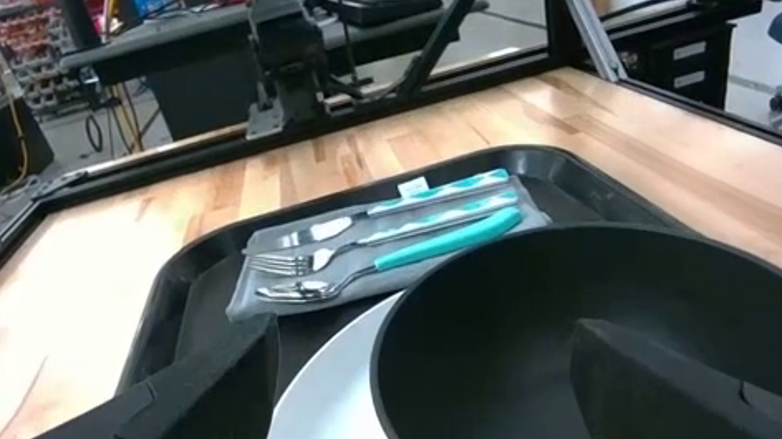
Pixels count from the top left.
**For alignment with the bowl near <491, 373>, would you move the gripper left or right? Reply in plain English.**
With respect to the fingers, the bowl near <491, 373> is located on the right.

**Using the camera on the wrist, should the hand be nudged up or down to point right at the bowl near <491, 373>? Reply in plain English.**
Judging by the wrist camera, the tool tip reaches alignment with the bowl near <491, 373> by moving down.

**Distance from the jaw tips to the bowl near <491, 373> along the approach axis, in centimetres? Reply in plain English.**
Along the tool axis, the bowl near <491, 373> sits beyond the tool tip by 11.3 cm.

